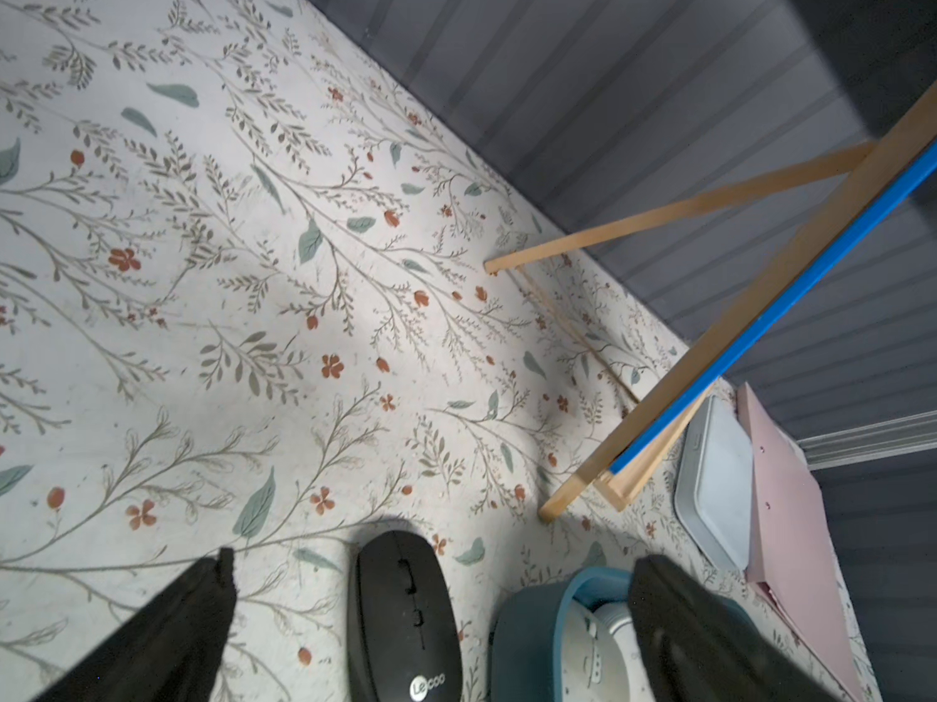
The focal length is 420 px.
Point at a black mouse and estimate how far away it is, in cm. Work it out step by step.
Location: (403, 645)
Endpoints: (348, 622), (454, 622)
Span in the image = 454 - 348 = 106 px
True span: about 5.8 cm
Depth = focal length * true span / span in the image = 420 * 5.8 / 106 = 23.0 cm
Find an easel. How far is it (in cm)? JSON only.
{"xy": [888, 168], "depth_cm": 16.3}
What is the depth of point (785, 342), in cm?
63.6
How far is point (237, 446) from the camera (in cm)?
22.9
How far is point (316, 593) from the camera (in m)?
0.224
